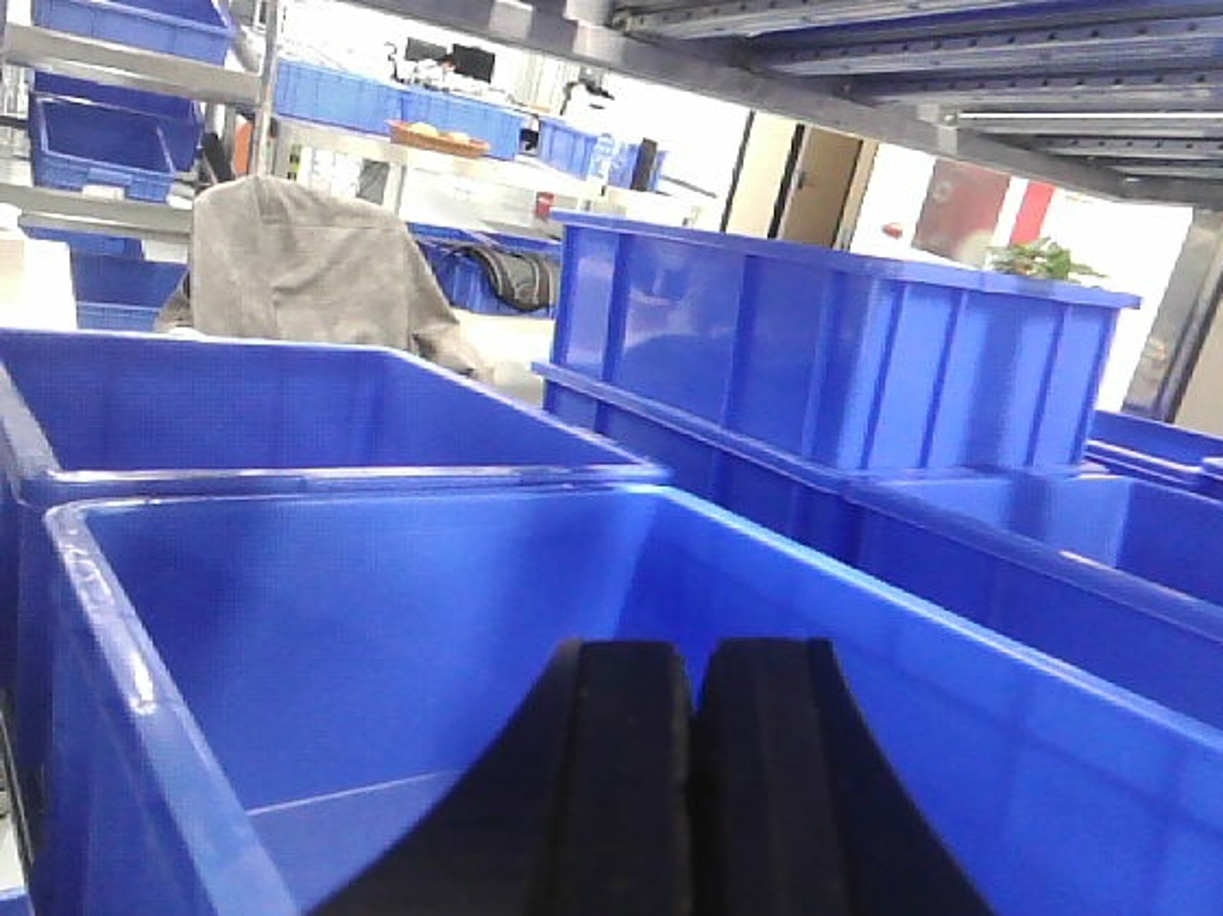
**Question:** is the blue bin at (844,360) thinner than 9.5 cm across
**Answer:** no

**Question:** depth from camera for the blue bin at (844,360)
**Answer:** 77.0 cm

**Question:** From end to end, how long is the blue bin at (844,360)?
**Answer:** 49.7 cm

